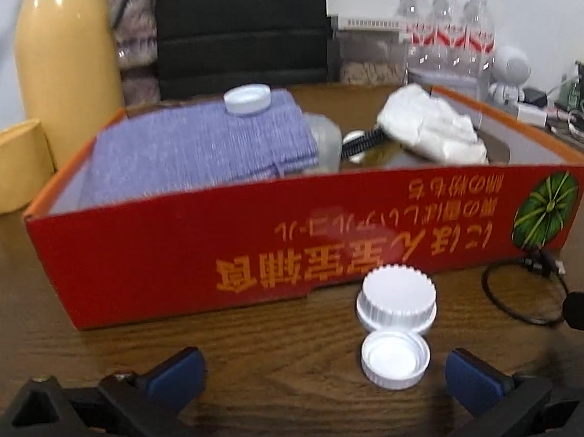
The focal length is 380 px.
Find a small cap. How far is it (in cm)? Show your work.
Pixel: (395, 361)
Edges: (360, 360), (429, 360)
Size in pixels = 429 − 360 = 69 px
Real size ≈ 3.0 cm
Depth = focal length × real size / size in pixels = 380 × 3.0 / 69 = 16.5 cm
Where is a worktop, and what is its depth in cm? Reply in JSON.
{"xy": [71, 368], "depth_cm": 15.4}
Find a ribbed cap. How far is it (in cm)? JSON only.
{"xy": [396, 306], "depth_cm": 17.4}
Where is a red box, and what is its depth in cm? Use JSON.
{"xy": [275, 241], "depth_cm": 17.1}
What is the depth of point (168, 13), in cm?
42.9
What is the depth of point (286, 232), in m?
0.17
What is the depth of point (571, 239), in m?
0.26
